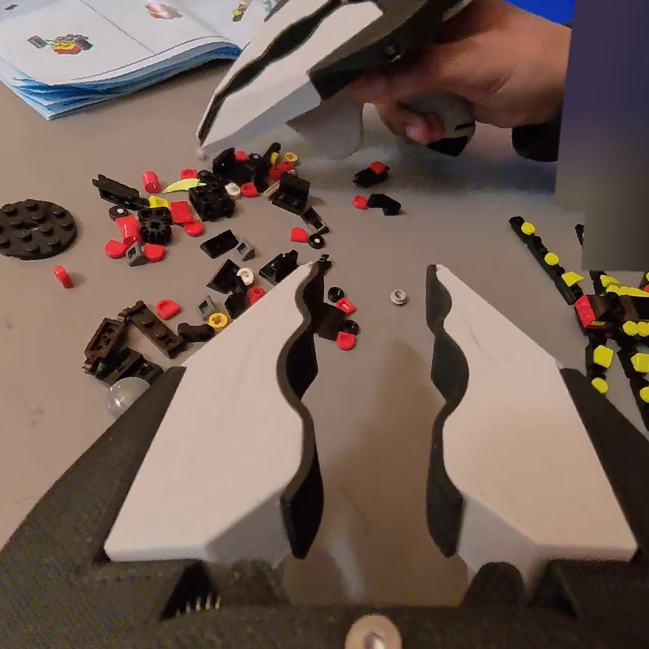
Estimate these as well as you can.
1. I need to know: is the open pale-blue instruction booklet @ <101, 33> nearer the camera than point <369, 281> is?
nope
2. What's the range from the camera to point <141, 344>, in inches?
approx. 8.0 in
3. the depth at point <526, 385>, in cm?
approx. 8.7 cm
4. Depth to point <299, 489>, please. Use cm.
approx. 7.2 cm
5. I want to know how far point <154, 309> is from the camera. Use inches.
approx. 8.4 in
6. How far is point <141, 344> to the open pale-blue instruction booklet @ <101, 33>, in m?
approx. 0.206 m
